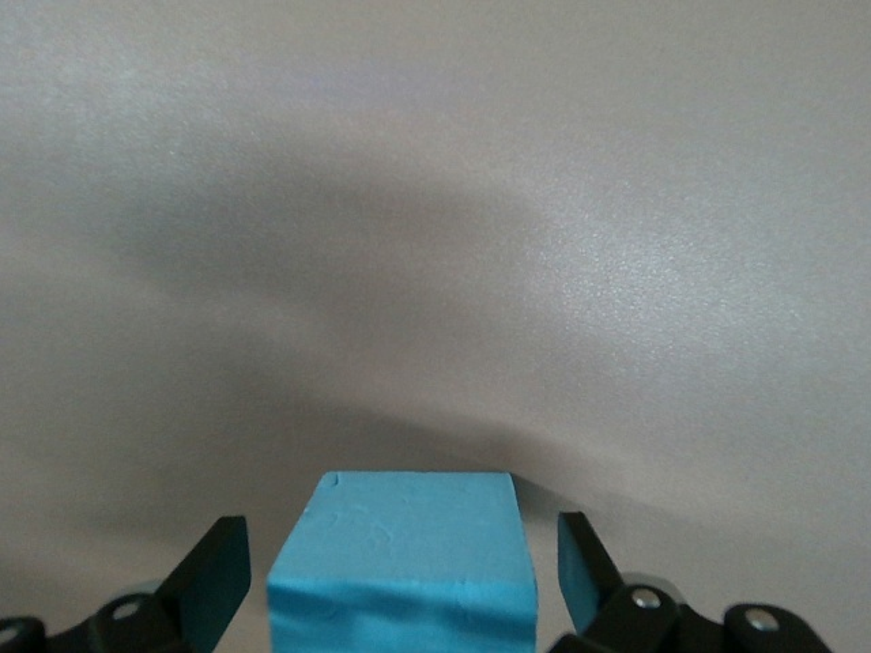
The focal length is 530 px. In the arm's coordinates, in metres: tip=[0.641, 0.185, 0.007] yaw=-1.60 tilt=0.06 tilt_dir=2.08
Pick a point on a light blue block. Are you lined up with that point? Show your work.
Light blue block: at (398, 561)
Where the gripper would land: (404, 520)
Error right in the picture: about 0.003 m
Error up in the picture: about 0.011 m, ignoring height (the point only appears below the landing spot because of the viewpoint)
Picture right, in the arm's axes = (cos(yaw), sin(yaw)) = (cos(-1.60), sin(-1.60)) = (-0.029, -1.000)
Picture up, in the arm's axes = (-sin(yaw), cos(yaw)) = (1.000, -0.029)
Move = error right * picture right + error up * picture up = 0.003 * (-0.029, -1.000) + 0.011 * (1.000, -0.029) = (0.011, -0.003) m
Goal = tip + move = (0.641, 0.185) + (0.011, -0.003) = (0.652, 0.182) m
Distance to move = sqrt(0.011^2 + (-0.003)^2) = 0.011 m
Lined up (within 0.02 m)? 0.011 < 0.02, so yes
